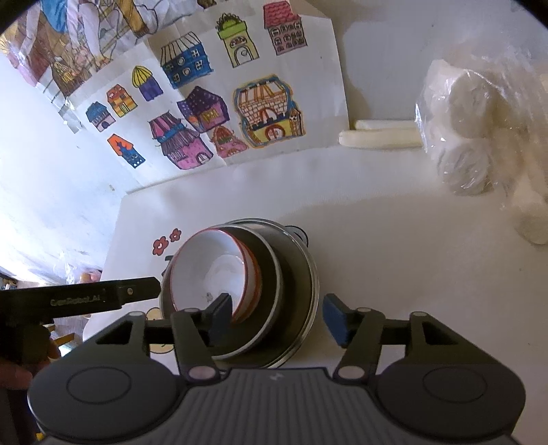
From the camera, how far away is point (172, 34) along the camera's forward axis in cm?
18.9

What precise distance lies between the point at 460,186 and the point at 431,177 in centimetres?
4.2

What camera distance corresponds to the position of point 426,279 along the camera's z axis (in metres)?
0.209

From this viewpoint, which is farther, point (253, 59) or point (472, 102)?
point (253, 59)

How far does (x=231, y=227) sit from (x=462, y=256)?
0.227m

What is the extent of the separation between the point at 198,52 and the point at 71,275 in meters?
1.128

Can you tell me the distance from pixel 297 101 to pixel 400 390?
0.304m

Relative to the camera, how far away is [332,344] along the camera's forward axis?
214mm

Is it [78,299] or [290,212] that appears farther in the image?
[290,212]

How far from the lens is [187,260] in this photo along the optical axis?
0.223 meters

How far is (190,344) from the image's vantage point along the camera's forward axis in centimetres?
6.8

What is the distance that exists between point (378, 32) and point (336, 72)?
0.231ft

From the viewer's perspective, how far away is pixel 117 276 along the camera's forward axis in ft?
1.163

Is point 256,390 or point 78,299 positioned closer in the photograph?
point 256,390

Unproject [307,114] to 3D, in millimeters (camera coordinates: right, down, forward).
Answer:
(38, -153, 289)

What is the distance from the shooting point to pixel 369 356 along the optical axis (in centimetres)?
6.2

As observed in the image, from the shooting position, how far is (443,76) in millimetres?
149

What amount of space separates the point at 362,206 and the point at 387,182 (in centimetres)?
4.5

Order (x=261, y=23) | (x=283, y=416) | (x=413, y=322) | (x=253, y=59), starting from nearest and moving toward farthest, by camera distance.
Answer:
(x=283, y=416), (x=413, y=322), (x=261, y=23), (x=253, y=59)

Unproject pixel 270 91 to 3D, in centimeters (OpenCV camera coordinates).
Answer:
(-0.8, -17.2, 26.5)

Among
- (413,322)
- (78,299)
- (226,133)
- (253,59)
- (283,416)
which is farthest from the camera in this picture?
(226,133)

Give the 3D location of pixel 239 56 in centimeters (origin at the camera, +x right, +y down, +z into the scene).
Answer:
(-4.1, -19.7, 22.3)

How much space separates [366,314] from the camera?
9.0cm
